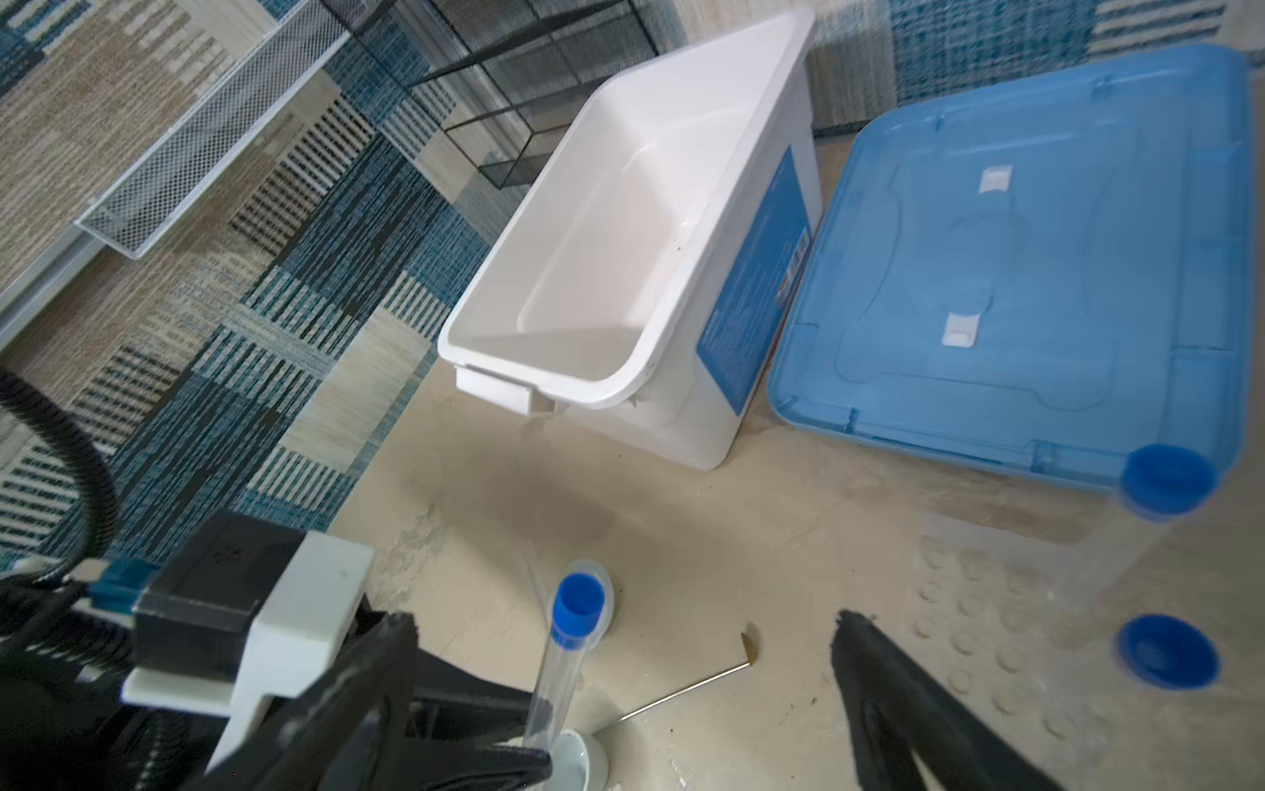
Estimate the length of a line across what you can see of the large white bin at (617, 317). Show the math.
Actual size ≈ 25.6 cm
Edge pixels: (547, 164), (799, 266)
Apparent size = sqrt((799 - 547)^2 + (266 - 164)^2) = 272 px
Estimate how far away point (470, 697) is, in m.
0.180
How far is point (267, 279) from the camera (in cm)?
64.2
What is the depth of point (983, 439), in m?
0.284
